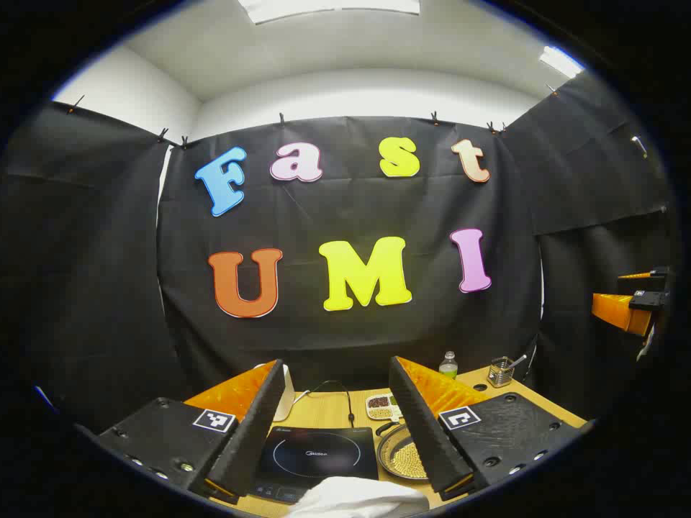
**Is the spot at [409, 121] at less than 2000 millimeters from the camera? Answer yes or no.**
Yes.

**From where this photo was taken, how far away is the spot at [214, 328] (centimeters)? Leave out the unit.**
74.9

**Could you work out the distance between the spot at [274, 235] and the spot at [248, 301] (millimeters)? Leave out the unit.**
292

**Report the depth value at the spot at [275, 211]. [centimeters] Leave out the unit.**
82.6

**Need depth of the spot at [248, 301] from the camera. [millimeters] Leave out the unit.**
781

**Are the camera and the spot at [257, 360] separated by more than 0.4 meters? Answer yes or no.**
Yes.

